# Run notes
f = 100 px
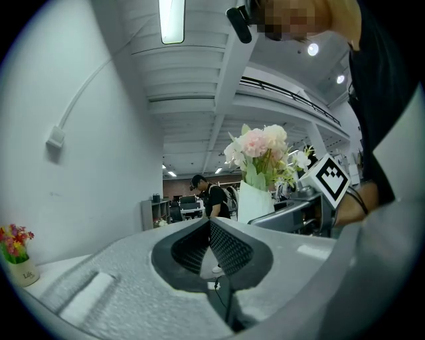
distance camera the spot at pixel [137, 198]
Around 101.2 cm

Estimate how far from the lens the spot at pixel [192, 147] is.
Around 317.6 cm

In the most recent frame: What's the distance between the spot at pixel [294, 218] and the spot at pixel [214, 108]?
Around 179.3 cm

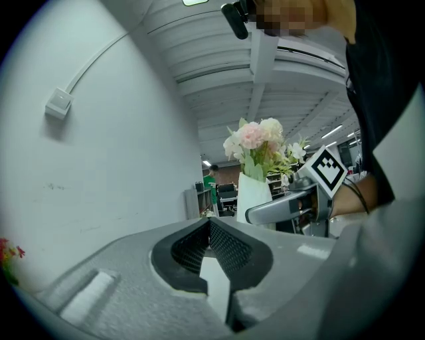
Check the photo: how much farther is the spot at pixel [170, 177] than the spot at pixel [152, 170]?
Around 21.1 cm

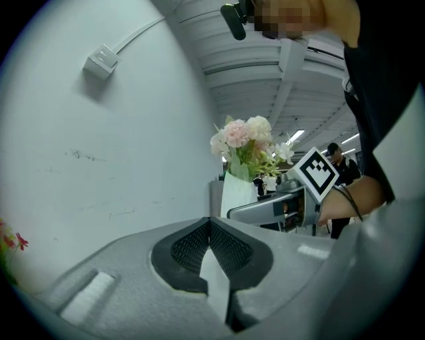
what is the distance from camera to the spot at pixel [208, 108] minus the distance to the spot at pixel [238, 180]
Around 106.5 cm

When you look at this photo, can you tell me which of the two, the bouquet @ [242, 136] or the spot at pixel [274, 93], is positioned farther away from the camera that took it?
The spot at pixel [274, 93]

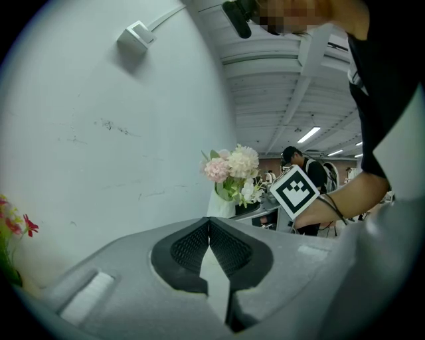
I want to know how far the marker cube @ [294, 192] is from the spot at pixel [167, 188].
Around 32.8 cm

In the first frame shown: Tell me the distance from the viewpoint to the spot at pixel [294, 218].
Around 10.5 cm

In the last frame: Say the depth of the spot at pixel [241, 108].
Around 212.2 cm

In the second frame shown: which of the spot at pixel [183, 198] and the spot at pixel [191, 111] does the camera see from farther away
The spot at pixel [191, 111]

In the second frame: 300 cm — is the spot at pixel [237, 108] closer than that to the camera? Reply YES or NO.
YES

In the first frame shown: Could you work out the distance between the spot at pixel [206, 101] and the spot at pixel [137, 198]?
Around 178.9 cm

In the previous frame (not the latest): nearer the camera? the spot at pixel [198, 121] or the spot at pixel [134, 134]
The spot at pixel [134, 134]

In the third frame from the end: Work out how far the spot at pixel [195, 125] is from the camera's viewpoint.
Around 200.8 cm

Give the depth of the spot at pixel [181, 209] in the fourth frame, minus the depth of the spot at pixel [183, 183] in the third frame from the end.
-69.8 cm

